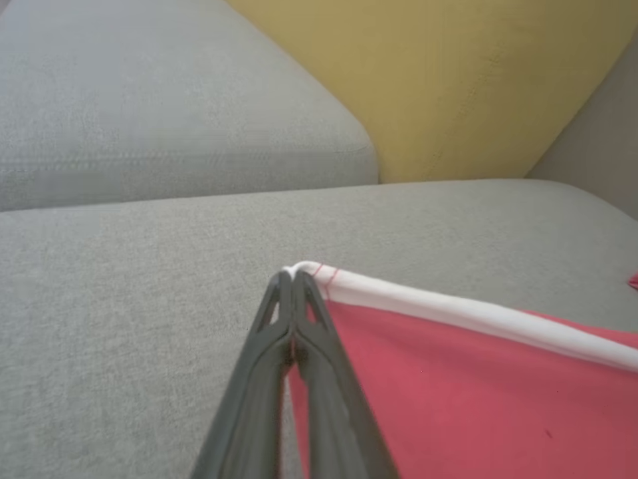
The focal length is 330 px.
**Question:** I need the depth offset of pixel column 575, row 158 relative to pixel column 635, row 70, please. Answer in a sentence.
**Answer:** How much farther pixel column 575, row 158 is than pixel column 635, row 70 from the camera: 8.4 centimetres.

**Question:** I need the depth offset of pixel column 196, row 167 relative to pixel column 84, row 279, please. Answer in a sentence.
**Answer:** How much farther pixel column 196, row 167 is than pixel column 84, row 279 from the camera: 19.5 centimetres.

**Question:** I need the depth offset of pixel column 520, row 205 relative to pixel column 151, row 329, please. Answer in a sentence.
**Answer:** How much farther pixel column 520, row 205 is than pixel column 151, row 329 from the camera: 23.7 centimetres.

